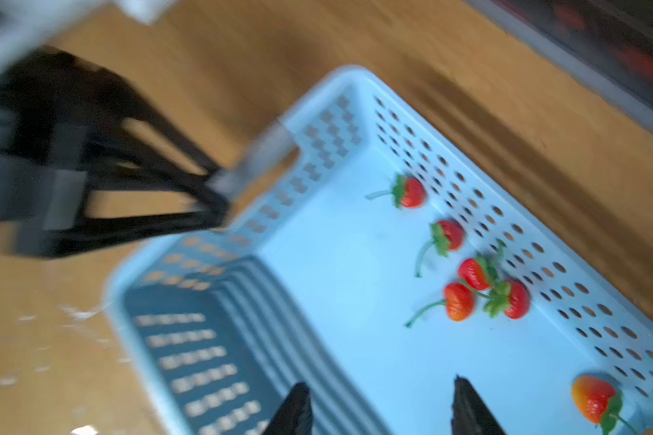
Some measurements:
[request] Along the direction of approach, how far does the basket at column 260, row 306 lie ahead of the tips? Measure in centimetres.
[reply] approximately 14.5 cm
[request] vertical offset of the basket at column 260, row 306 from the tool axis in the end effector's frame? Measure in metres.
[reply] down by 0.097 m
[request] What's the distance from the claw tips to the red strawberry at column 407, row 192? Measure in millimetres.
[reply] approximately 186 mm
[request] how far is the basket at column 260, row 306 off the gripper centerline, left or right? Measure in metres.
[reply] left by 0.090 m
